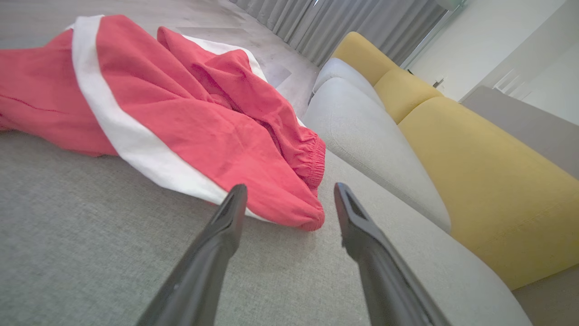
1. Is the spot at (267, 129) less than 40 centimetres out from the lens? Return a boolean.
True
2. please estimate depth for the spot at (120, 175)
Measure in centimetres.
Around 17.1 centimetres
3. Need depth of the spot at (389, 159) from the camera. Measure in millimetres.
Around 721 millimetres
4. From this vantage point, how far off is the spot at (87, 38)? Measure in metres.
Around 0.150 metres
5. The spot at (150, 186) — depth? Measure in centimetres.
Around 17.9 centimetres
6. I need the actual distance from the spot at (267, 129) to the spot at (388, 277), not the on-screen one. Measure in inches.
Around 7.8 inches
